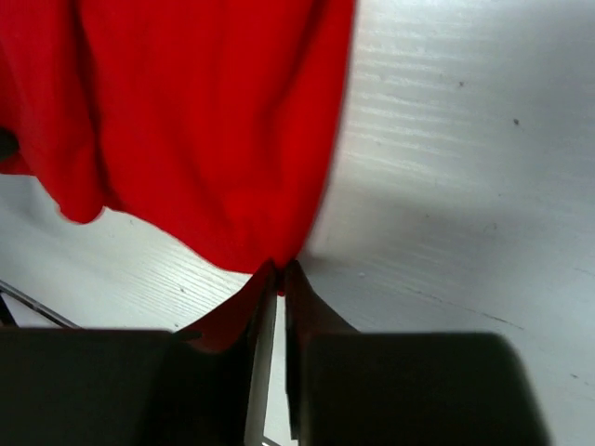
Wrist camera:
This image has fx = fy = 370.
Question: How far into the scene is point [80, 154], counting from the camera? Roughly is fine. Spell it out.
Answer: Sixteen centimetres.

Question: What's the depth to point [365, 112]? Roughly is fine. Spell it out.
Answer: Eleven centimetres.

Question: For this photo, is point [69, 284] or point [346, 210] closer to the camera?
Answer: Point [346, 210].

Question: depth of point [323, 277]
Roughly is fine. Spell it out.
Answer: Fourteen centimetres.

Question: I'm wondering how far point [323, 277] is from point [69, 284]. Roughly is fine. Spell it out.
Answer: Twenty-two centimetres.

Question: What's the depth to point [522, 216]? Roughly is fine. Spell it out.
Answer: Ten centimetres.

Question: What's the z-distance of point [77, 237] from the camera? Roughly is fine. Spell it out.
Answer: Twenty-three centimetres.

